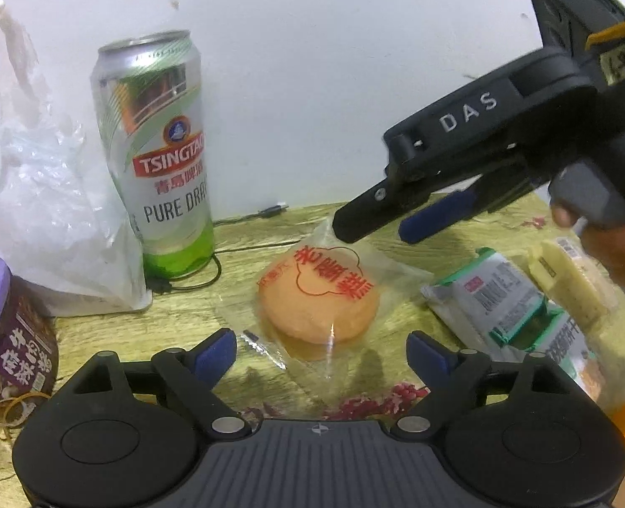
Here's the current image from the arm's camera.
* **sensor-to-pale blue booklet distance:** Not in frame.
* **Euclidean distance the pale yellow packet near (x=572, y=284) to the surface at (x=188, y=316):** 32.2 centimeters.
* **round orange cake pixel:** (x=318, y=300)
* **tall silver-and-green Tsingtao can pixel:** (x=161, y=156)
